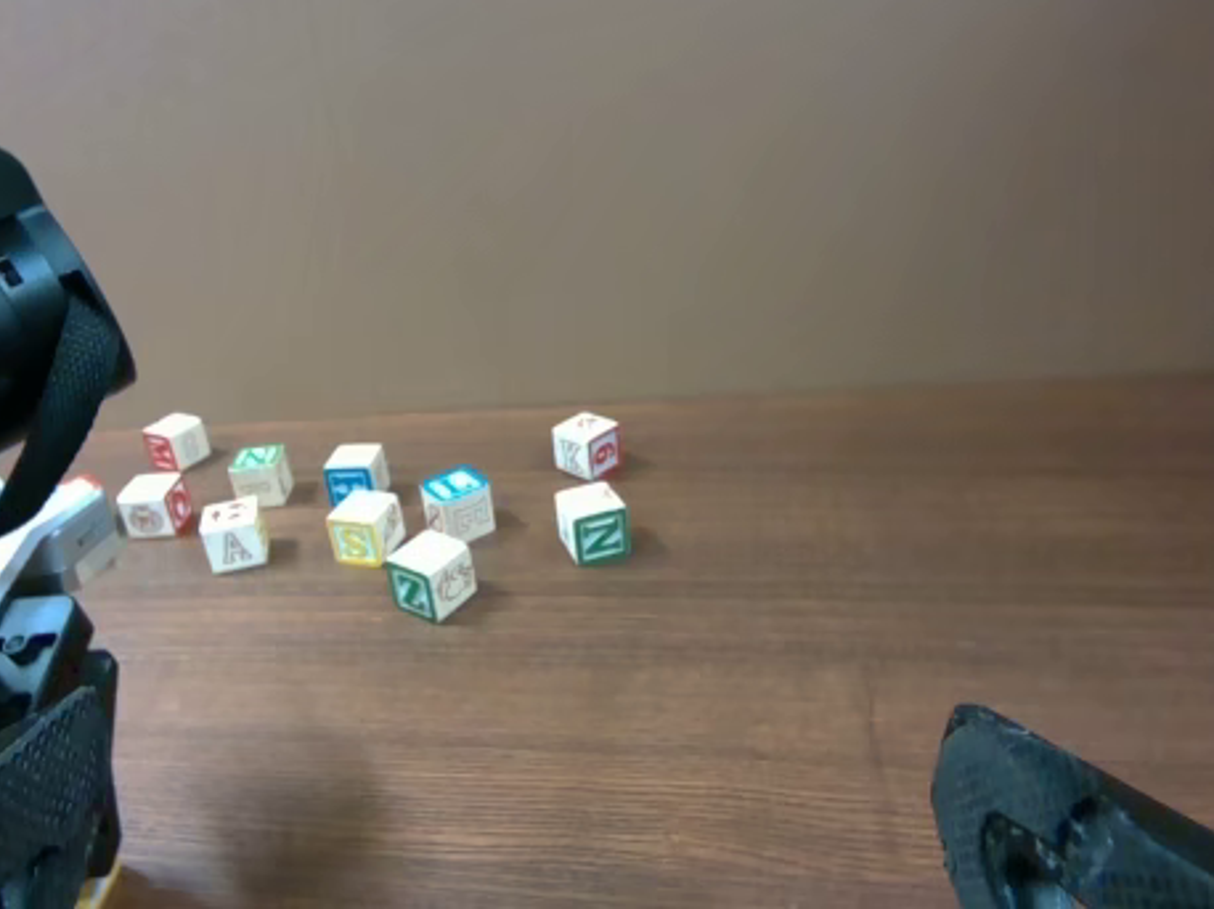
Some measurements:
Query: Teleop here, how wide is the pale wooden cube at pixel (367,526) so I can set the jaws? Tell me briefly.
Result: About 1.6 inches.
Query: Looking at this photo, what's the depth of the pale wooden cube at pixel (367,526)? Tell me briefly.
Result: 18.2 inches or so.
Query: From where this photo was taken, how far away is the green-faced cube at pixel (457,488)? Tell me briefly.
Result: 18.8 inches or so.
